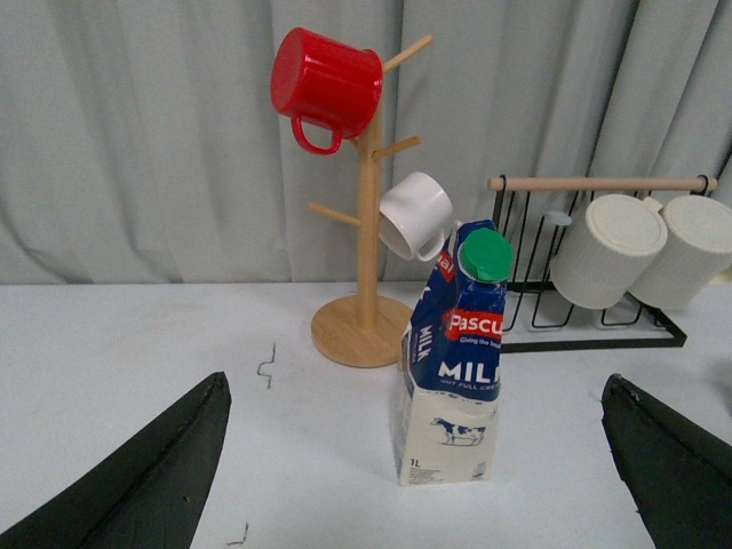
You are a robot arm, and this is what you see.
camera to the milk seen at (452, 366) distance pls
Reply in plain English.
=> Roughly 28.1cm from the viewpoint.
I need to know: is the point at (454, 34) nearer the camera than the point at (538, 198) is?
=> Yes.
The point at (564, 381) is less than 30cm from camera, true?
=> No.
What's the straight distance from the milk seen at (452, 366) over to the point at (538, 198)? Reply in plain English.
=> Looks like 32.9cm.
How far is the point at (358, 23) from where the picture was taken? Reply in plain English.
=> 42.9cm, roughly.
